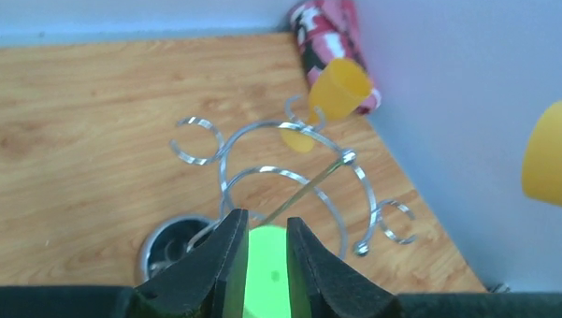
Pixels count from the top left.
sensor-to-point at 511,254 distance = 82.0 centimetres
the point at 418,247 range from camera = 76.7 centimetres
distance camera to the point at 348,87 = 67.4 centimetres
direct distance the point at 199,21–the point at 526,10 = 58.5 centimetres
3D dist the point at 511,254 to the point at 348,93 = 50.9 centimetres
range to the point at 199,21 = 78.2 centimetres
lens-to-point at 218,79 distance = 73.2 centimetres
